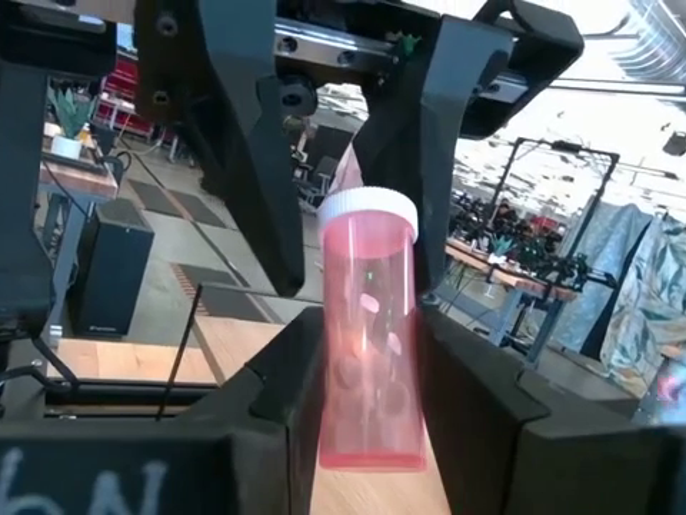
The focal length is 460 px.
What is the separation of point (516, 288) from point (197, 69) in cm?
308.2

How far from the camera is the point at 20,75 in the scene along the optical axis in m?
0.355

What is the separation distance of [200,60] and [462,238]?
365.5 centimetres

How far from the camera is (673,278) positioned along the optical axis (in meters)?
3.909

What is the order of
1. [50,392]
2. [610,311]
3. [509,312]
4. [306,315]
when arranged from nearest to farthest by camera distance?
[306,315] → [50,392] → [509,312] → [610,311]

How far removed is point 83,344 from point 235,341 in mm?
286

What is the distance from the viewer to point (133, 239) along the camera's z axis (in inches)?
75.81

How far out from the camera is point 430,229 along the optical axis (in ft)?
0.439

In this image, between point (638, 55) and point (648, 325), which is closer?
point (638, 55)

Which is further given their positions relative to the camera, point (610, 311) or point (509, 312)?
point (610, 311)

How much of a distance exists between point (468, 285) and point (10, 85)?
3.364 meters

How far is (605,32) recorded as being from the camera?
11.477 feet

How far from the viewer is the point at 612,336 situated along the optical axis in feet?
13.365

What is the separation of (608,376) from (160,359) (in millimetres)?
4433

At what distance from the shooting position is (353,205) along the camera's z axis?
0.116m

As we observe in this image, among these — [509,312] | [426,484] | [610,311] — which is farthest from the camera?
[610,311]

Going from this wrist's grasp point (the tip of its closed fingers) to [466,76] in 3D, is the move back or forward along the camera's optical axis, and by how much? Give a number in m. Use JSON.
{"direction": "forward", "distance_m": 0.050}

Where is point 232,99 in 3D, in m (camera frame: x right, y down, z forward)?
(-0.030, -0.042, 0.122)

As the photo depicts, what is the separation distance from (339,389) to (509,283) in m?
3.112

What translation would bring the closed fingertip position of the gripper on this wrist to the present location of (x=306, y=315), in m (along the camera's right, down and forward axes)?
(-0.014, -0.005, -0.008)

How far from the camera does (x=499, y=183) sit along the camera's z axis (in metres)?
4.344

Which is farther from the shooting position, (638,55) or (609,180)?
(609,180)

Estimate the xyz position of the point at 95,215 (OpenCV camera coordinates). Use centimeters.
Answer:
(-106.4, -18.1, 192.4)

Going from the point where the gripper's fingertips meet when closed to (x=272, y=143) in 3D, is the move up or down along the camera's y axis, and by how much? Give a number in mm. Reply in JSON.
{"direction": "up", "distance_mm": 48}

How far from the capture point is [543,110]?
4348mm

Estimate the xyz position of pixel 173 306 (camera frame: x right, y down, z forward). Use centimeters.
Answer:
(-95.0, 27.5, 254.5)

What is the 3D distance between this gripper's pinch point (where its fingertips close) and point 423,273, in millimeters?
28
